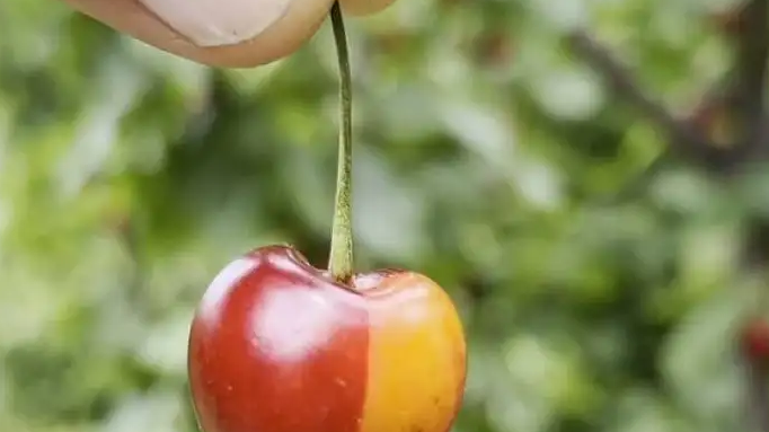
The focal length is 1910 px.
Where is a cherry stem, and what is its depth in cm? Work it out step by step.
Pixel: (344, 161)
Opposite edges: (336, 1), (344, 284)
Span in pixels = √((344 − 336)² + (284 − 1)²) = 283 px
Physical span ≈ 2.3 cm
Distance from the camera = focal length × physical span / span in pixels = 1910 × 2.3 / 283 = 15.5 cm
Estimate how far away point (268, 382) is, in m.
0.153
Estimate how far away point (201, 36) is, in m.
0.156
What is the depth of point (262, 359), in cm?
15.3
